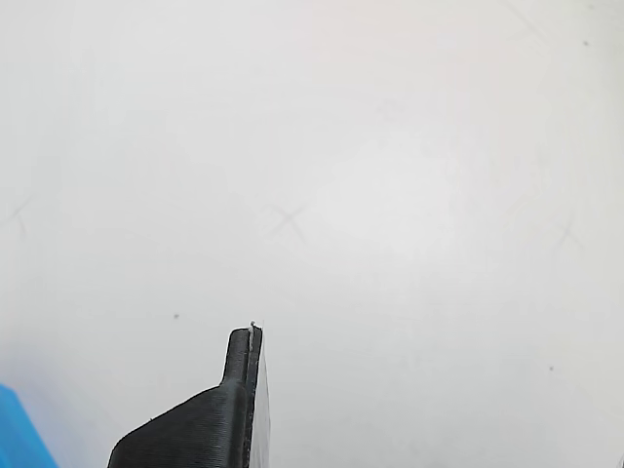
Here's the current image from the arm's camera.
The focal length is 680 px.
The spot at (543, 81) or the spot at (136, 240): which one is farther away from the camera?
the spot at (543, 81)
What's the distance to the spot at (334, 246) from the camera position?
0.288 m
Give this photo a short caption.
Black gripper finger above a white surface
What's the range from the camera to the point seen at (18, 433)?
0.243 m
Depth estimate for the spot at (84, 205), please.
0.286 m
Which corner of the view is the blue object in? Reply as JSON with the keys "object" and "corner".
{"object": "blue object", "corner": "bottom left"}
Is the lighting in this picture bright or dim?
Bright
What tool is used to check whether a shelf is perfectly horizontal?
A spirit level
